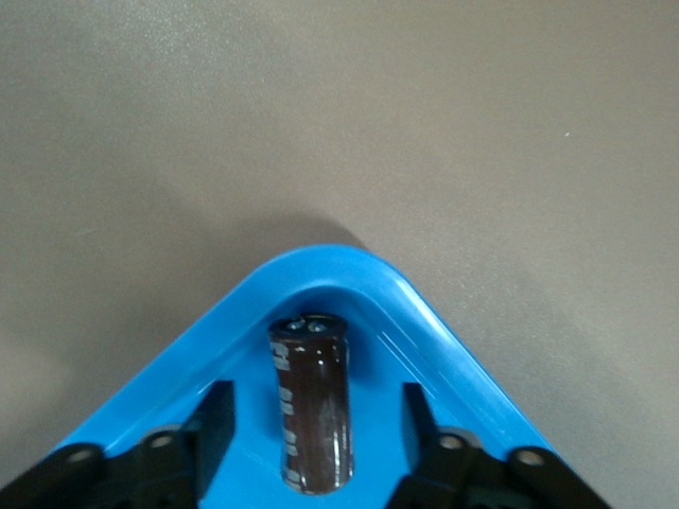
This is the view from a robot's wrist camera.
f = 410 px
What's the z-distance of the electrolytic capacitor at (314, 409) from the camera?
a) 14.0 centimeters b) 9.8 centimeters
a
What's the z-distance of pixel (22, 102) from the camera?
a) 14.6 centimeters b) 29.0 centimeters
a
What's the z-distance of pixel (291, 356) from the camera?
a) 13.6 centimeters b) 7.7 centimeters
a
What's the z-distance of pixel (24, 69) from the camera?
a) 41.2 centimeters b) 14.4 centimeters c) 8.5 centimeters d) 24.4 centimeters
b
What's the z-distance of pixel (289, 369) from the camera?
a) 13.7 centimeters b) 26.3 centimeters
a
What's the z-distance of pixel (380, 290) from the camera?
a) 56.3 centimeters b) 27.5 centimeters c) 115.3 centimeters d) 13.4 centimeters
d
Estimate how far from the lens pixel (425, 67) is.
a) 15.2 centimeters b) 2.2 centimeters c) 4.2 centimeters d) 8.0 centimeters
a
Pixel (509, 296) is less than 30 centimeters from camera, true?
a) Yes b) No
a
